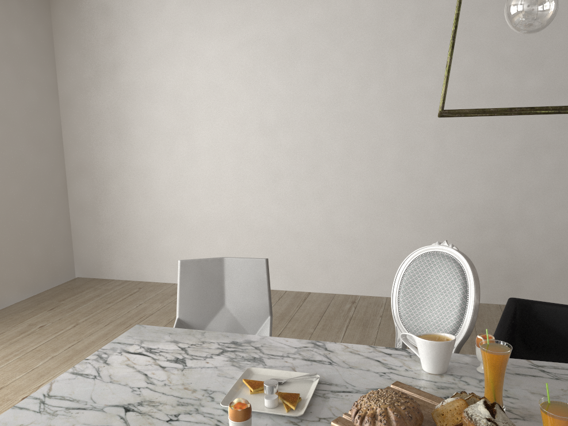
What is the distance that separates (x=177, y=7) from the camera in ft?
12.8

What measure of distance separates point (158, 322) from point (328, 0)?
2516 mm

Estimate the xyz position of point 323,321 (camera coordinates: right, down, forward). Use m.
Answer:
(0.26, 0.71, 3.37)

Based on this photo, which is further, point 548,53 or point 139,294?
point 139,294

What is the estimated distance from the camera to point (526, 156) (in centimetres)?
340

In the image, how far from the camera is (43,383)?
103 inches

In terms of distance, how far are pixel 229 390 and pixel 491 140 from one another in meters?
2.79

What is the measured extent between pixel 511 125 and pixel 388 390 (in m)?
2.79

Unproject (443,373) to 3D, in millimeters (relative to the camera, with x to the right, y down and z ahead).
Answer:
(436, 438, 1389)

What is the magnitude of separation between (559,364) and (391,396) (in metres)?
0.64

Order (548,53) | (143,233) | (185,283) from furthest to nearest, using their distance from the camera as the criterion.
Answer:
(143,233)
(548,53)
(185,283)

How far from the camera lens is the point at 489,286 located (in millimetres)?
3596

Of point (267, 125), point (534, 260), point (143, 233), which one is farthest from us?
point (143, 233)

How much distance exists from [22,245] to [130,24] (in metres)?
1.93

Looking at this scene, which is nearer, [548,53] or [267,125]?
[548,53]

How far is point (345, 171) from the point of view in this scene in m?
3.75

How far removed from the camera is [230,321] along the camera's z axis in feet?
6.83

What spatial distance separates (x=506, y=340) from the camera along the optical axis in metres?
1.73

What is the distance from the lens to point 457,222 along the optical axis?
11.8ft

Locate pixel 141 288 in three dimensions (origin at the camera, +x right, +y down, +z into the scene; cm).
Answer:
(-117, 62, 419)

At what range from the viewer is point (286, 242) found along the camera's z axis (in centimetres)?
397

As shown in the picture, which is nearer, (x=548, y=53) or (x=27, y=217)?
(x=548, y=53)

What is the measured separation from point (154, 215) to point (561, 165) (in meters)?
3.07
